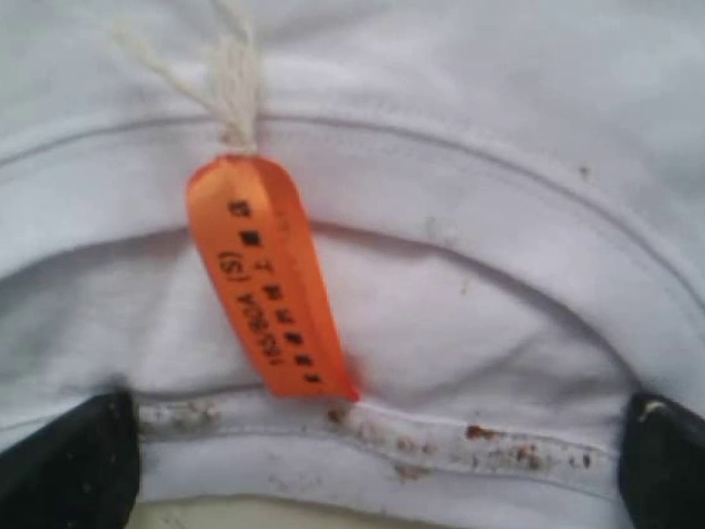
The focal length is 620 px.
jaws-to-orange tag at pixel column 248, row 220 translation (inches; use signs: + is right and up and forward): (-0.8, 1.8, -0.5)
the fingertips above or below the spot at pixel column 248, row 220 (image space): below
